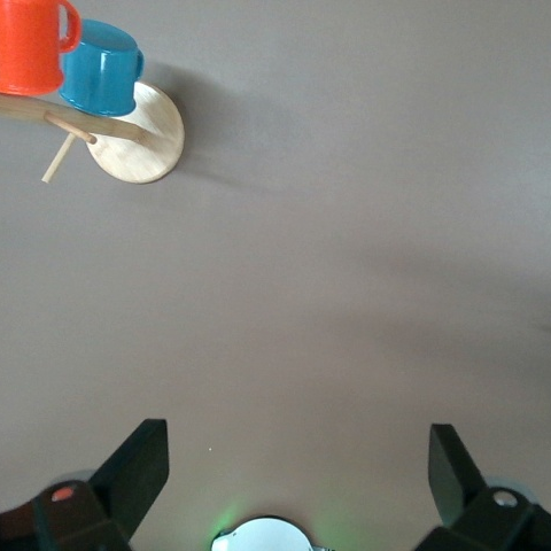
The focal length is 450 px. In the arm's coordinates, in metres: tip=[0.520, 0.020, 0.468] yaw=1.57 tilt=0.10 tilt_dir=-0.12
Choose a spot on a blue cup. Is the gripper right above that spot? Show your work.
Blue cup: pixel (102, 69)
Spot straight below the gripper: (323, 262)
Gap right in the picture ≈ -0.210 m
Gap up in the picture ≈ 0.220 m
Picture right, in the arm's axes = (cos(yaw), sin(yaw)) = (cos(1.57), sin(1.57)) = (0.001, 1.000)
Picture up, in the arm's axes = (-sin(yaw), cos(yaw)) = (-1.000, 0.001)
Move = gap right · picture right + gap up · picture up = -0.210 · (0.001, 1.000) + 0.220 · (-1.000, 0.001) = (-0.220, -0.210) m
Goal = tip + move = (0.520, 0.020) + (-0.220, -0.210) = (0.300, -0.190) m
Length of the move = √((-0.220)² + (-0.210)²) = 0.304 m
Lined up (within 0.02 m)? 0.304 ≥ 0.02, so no
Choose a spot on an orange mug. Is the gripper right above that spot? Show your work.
Orange mug: pixel (10, 45)
Spot straight below the gripper: (323, 262)
Gap right in the picture ≈ -0.209 m
Gap up in the picture ≈ 0.200 m
Picture right, in the arm's axes = (cos(yaw), sin(yaw)) = (cos(1.57), sin(1.57)) = (0.001, 1.000)
Picture up, in the arm's axes = (-sin(yaw), cos(yaw)) = (-1.000, 0.001)
Move = gap right · picture right + gap up · picture up = -0.209 · (0.001, 1.000) + 0.200 · (-1.000, 0.001) = (-0.200, -0.209) m
Goal = tip + move = (0.520, 0.020) + (-0.200, -0.209) = (0.320, -0.189) m
Length of the move = √((-0.200)² + (-0.209)²) = 0.289 m
Lined up (within 0.02 m)? 0.289 ≥ 0.02, so no
